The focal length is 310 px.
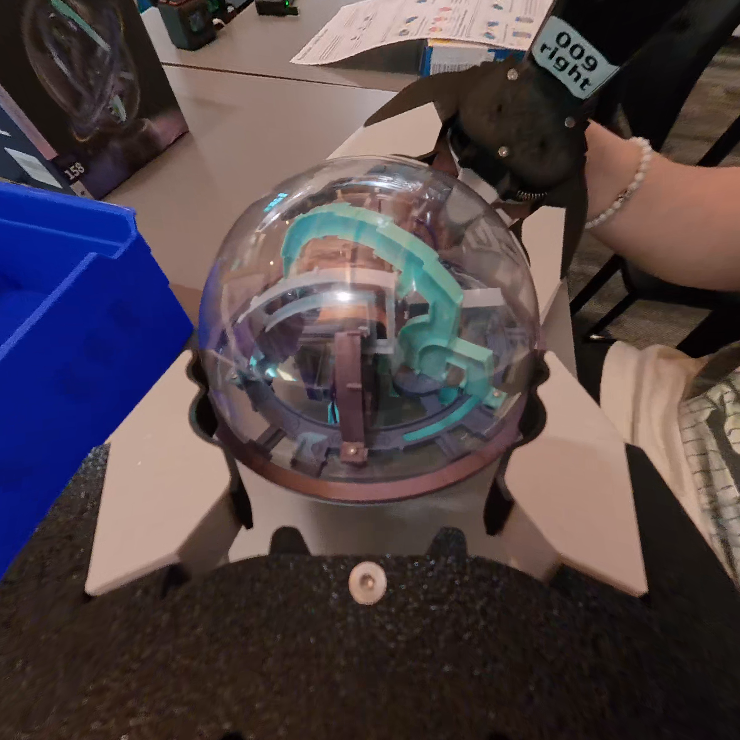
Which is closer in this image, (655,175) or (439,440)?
(439,440)

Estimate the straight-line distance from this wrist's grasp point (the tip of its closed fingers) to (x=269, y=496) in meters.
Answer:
0.12

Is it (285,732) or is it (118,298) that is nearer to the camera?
(285,732)

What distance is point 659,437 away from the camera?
0.28 m

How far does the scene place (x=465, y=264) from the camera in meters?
0.11

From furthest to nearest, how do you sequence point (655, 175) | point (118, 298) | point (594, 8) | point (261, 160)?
point (261, 160)
point (655, 175)
point (118, 298)
point (594, 8)

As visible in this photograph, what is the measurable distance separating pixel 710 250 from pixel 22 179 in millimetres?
656

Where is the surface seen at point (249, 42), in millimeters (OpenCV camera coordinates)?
(-212, -575, 544)

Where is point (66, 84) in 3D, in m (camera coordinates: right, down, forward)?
(-0.271, -0.255, 0.278)

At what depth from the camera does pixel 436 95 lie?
169 millimetres

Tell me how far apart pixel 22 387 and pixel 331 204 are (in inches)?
6.37

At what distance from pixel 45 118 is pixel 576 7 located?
1.325 feet

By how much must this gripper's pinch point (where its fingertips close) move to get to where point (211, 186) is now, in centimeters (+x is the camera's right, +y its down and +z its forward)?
(-17.9, -19.2, 19.6)

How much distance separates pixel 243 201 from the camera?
0.34 metres

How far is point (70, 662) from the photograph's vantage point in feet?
0.15

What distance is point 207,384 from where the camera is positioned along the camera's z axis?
4.48 inches

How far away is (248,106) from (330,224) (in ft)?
1.58

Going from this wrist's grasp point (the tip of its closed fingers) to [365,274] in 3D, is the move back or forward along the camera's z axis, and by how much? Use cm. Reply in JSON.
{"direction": "back", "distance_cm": 5.1}

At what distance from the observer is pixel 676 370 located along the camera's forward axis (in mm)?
307

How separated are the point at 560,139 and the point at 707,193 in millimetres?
165

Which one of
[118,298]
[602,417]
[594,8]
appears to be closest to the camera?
[602,417]

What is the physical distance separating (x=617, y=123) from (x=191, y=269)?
3.531 feet

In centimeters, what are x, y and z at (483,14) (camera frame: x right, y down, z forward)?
(17.7, -55.4, 48.4)

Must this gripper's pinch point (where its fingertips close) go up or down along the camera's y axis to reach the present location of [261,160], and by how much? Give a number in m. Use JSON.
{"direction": "up", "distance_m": 0.238}

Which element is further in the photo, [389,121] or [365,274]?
[389,121]

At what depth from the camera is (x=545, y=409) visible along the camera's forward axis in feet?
0.30

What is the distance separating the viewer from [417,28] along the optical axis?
46.7 centimetres
